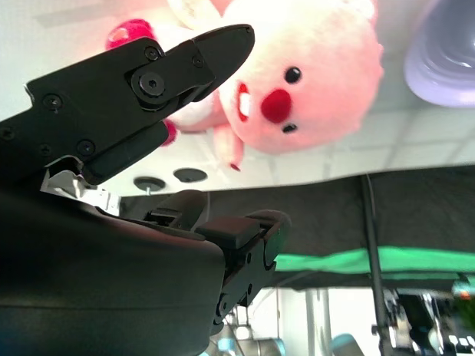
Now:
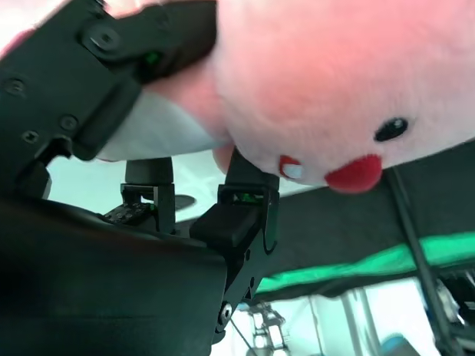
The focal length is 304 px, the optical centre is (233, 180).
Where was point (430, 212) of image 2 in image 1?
[391, 226]
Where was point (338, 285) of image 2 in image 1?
[305, 278]
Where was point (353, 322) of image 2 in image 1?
[312, 316]
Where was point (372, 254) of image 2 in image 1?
[337, 252]
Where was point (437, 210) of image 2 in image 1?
[397, 226]
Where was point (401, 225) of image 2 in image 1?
[365, 233]
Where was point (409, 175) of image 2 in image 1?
[380, 193]
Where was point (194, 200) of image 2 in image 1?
[206, 176]
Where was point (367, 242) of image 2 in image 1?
[335, 241]
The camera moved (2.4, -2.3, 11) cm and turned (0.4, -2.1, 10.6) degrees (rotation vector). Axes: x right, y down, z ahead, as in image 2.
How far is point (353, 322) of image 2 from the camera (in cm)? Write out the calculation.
Same point in image 1: (312, 316)
Lens distortion: small
With the camera's turn undone = (312, 316) rotated by (-0.4, 2.1, -10.6) degrees = (349, 302)
Parallax in y = 302 - 322 = -20 px
Pixels from centre = 302 - 180 = 122 px
Depth = (focal length × move down - pixels from centre × move ahead) / parallax = (304 × (-2.3) - 122 × 11) / (-20) = (-699.2 - 1342) / (-20) = -2041.2 / (-20) = 102.1 cm
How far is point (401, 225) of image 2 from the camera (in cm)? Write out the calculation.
Same point in image 1: (365, 233)
Lens distortion: small
With the camera's turn undone = (365, 233) rotated by (-0.4, 2.1, -10.6) degrees = (386, 209)
Parallax in y = 209 - 225 = -16 px
Pixels from centre = 209 - 180 = 29 px
Depth = (focal length × move down - pixels from centre × move ahead) / parallax = (304 × (-2.3) - 29 × 11) / (-16) = (-699.2 - 319) / (-16) = -1018.2 / (-16) = 63.6 cm
